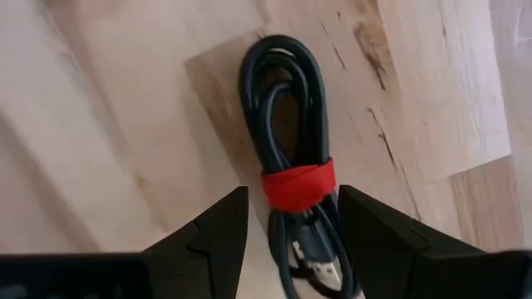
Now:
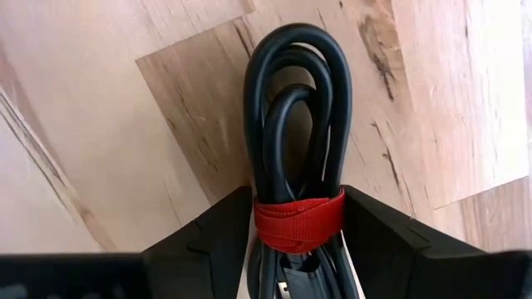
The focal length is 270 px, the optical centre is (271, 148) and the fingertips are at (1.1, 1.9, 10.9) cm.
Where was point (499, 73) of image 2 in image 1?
[476, 66]
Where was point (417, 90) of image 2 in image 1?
[405, 82]
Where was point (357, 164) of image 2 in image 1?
[356, 143]
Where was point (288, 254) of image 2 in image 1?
[292, 213]
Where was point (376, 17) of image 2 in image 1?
[368, 23]
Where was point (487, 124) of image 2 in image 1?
[469, 110]
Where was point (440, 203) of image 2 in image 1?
[431, 179]
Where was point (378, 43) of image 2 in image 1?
[370, 43]
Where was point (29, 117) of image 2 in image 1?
[106, 109]
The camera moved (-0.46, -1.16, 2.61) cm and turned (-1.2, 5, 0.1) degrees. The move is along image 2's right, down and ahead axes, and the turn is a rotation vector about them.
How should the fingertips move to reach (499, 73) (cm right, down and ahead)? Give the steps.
Same point in image 1: (476, 66)
Lens distortion: small
With the camera's turn undone = (476, 66) rotated by (1.2, -5, -0.1) degrees = (442, 65)
Disparity in x = 442 - 499 = -57 px
Pixels from centre = 442 - 271 = 171 px
Depth = (focal length * move right - pixels from centre * move ahead) / disparity = (270 * (-0.46) - 171 * 2.61) / (-57) = (-124.2 - 446.31) / (-57) = -570.51 / (-57) = 10.0 cm
Right of the camera ≈ 8.6 cm
Down from the camera ≈ -2.8 cm
Offset = (right, down, depth) - fingertips = (8.6, -2.8, 10.0) - (1.1, 1.9, 10.9) = (7.5, -4.7, -0.9) cm
Would the fingertips close on that exact spot? no
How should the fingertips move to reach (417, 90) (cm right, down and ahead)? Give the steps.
Same point in image 1: (405, 82)
Lens distortion: small
With the camera's turn undone = (405, 82) rotated by (1.2, -5, -0.1) degrees = (377, 78)
Disparity in x = 377 - 417 = -40 px
Pixels from centre = 377 - 271 = 106 px
Depth = (focal length * move right - pixels from centre * move ahead) / disparity = (270 * (-0.46) - 106 * 2.61) / (-40) = (-124.2 - 276.66) / (-40) = -400.86 / (-40) = 10.0 cm
Right of the camera = (x - centre x) * depth / focal length = (417 - 271) * 10.0 / 270 = 5.4 cm
Down from the camera = (y - centre y) * depth / focal length = (90 - 148) * 10.0 / 270 = -2.1 cm
Offset = (right, down, depth) - fingertips = (5.4, -2.1, 10.0) - (1.1, 1.9, 10.9) = (4.3, -4.0, -0.9) cm
Would the fingertips close on that exact spot? no
